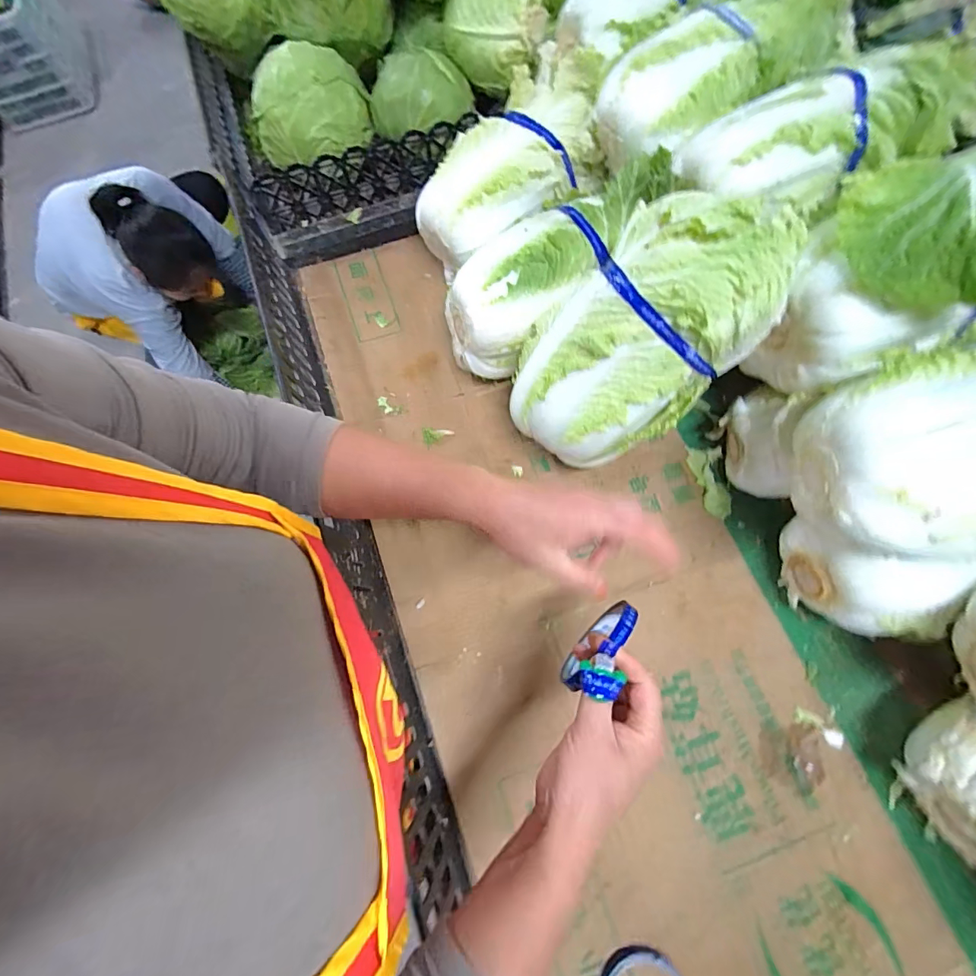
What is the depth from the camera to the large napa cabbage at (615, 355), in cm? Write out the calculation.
Edges: (763, 199), (549, 453)
Physical span parallel to the image plane ~ 35.8 cm
Span in the image = sqrt((763 - 549)**2 + (453 - 199)**2) = 332 px
Focal length ~ 430 px
Depth = focal length * physical span / span in the image = 430 * 35.8 / 332 = 46.4 cm
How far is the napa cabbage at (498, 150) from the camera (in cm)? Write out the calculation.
Edges: (599, 62), (432, 254)
Physical span parallel to the image plane ~ 34.2 cm
Span in the image = sqrt((599 - 432)**2 + (254 - 62)**2) = 254 px
Depth = focal length * physical span / span in the image = 430 * 34.2 / 254 = 57.9 cm
